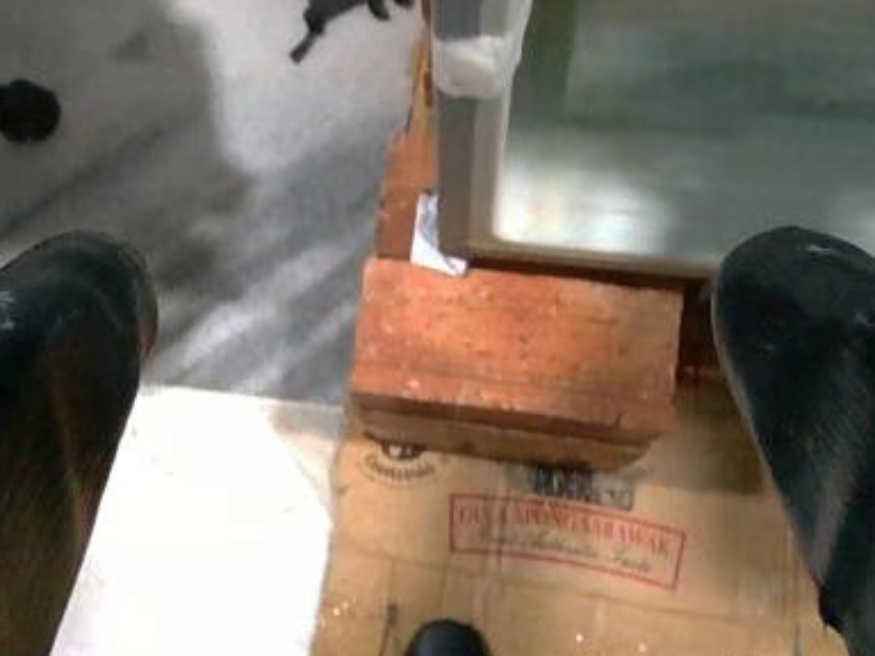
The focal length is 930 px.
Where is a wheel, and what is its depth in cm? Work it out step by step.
Pixel: (26, 119)
Edge pixels: (16, 143), (39, 88)
Size in the image = sqrt((39 - 16)**2 + (143 - 88)**2) = 60 px
True size ~ 5.7 cm
Distance from the camera = focal length * true size / size in the image = 930 * 5.7 / 60 = 88.3 cm
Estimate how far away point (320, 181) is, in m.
0.846
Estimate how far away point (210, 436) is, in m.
0.766
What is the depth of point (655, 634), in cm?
67.8
